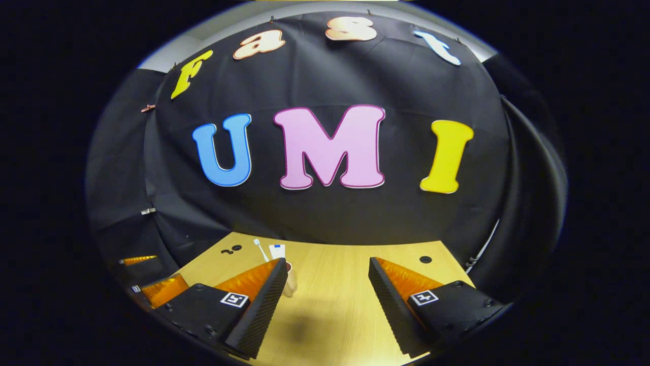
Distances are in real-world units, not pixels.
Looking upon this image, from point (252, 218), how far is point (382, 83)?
813 mm

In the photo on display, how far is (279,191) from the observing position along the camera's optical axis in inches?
23.68

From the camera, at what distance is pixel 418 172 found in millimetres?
503

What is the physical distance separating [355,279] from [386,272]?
480mm

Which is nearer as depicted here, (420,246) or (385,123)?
(385,123)

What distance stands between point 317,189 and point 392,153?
292mm

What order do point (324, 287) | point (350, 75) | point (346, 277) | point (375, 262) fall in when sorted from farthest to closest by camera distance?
point (346, 277) > point (324, 287) > point (350, 75) > point (375, 262)

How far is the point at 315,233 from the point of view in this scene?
0.68 m

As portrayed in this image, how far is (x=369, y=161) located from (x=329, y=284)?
1.612 ft

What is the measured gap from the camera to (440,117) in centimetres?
40.5

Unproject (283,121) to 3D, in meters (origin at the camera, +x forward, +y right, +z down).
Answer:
(0.488, -0.141, -0.246)

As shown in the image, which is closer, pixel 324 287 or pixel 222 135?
pixel 324 287

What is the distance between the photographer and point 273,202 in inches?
24.78

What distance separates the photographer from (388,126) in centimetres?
46.1

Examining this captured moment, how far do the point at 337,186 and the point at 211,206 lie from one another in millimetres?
641

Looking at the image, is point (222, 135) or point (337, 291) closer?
point (337, 291)

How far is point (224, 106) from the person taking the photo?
1.559 ft

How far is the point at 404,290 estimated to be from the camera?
8.0cm

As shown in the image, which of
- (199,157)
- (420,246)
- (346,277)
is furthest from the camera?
(420,246)

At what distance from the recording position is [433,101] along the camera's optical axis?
1.267 feet

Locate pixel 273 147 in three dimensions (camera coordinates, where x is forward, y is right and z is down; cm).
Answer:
(52.7, -18.0, -15.8)

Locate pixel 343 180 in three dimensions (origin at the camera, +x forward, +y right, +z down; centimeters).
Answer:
(54.9, 5.7, -2.7)

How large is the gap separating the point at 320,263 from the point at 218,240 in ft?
1.98
